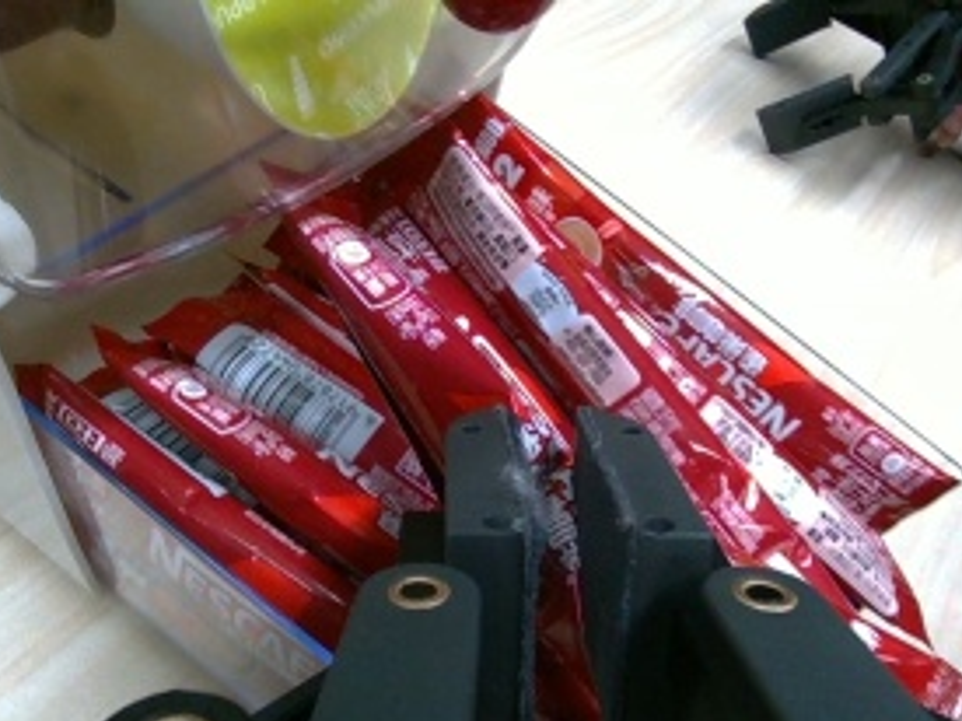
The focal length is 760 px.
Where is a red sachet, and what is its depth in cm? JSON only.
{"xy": [117, 428], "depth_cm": 12.2}
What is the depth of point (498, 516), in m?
0.08
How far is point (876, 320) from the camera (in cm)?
29.4
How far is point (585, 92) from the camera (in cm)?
35.0
